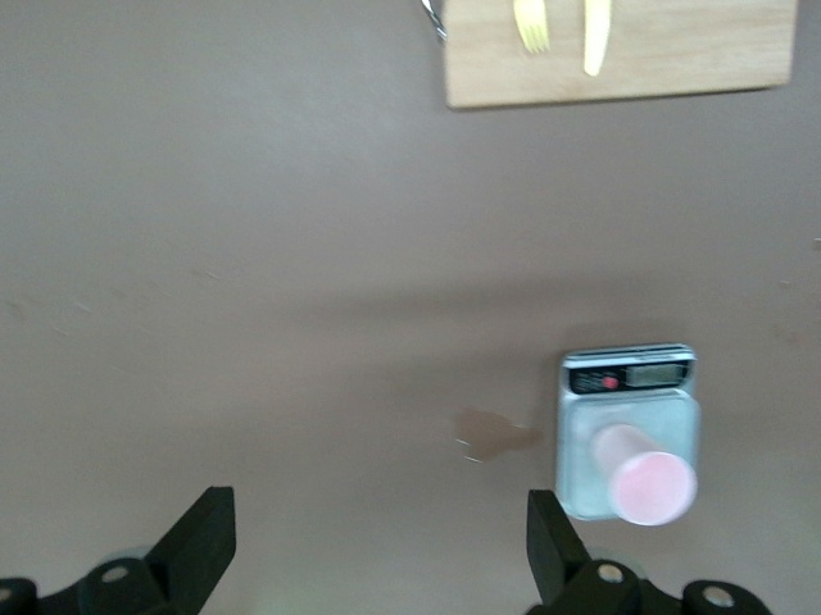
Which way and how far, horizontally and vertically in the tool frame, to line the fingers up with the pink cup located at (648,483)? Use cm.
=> Right: 22.3 cm, down: 11.8 cm.
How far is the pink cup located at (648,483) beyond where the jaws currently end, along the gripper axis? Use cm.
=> 27.8 cm.
